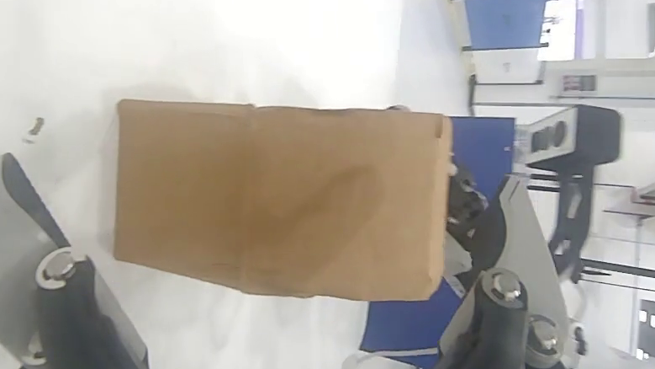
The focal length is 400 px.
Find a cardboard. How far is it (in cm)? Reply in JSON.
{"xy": [266, 200], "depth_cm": 16.1}
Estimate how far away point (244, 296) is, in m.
0.303
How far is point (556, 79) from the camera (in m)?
5.319
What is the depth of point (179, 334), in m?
0.241
